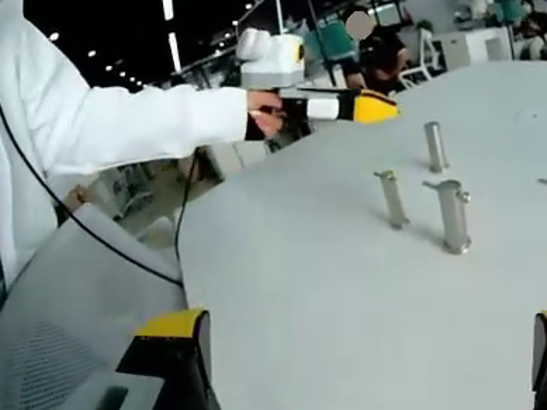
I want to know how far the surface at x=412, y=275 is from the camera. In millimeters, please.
225 millimeters.

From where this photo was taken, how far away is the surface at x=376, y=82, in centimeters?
213.7 centimeters.

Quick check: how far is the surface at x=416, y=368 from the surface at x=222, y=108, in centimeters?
32.2 centimeters.

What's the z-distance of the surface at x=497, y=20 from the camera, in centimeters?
247.4 centimeters.

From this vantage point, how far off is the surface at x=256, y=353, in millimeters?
231 millimeters.

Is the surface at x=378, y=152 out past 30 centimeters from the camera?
Yep.

